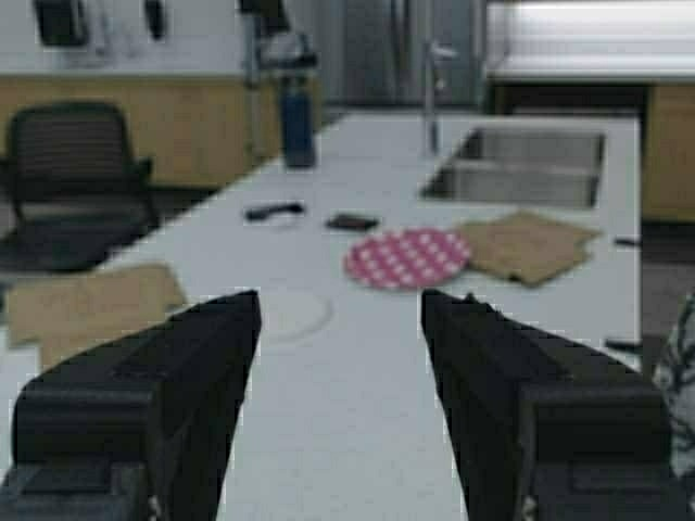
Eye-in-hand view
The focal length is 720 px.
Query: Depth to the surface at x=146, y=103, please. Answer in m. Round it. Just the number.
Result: 4.3
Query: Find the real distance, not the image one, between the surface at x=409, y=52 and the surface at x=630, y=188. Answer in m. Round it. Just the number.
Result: 2.0
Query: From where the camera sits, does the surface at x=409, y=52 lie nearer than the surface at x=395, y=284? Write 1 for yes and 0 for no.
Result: 0
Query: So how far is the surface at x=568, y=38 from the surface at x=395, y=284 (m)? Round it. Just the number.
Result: 2.8
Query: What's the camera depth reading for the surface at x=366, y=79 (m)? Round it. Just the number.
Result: 3.4
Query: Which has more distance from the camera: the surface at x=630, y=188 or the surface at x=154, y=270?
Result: surface at x=630, y=188
